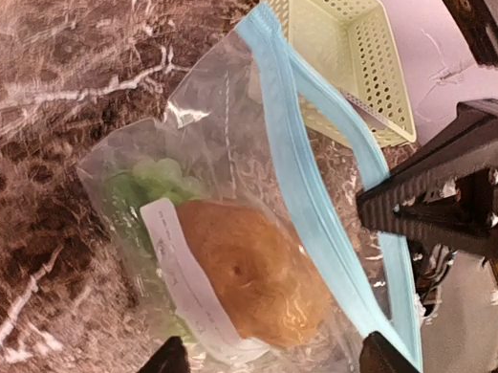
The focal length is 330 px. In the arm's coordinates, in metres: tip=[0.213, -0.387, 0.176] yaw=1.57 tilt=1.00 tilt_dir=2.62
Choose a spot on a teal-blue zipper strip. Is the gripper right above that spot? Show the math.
Teal-blue zipper strip: pixel (324, 237)
Spot straight below the gripper: (138, 321)
Gap right in the picture ≈ 0.024 m
Gap up in the picture ≈ 0.039 m
Picture right, in the arm's axes = (cos(yaw), sin(yaw)) = (cos(1.57), sin(1.57)) = (0.001, 1.000)
Picture up, in the arm's axes = (-sin(yaw), cos(yaw)) = (-1.000, 0.001)
Move = gap right × picture right + gap up × picture up = 0.024 × (0.001, 1.000) + 0.039 × (-1.000, 0.001) = (-0.039, 0.024) m
Target = tip + move = (0.213, -0.387) + (-0.039, 0.024) = (0.174, -0.363) m
Length of the move = √((-0.039)² + 0.024²) = 0.046 m
Lined up (within 0.02 m)? 0.046 ≥ 0.02, so no
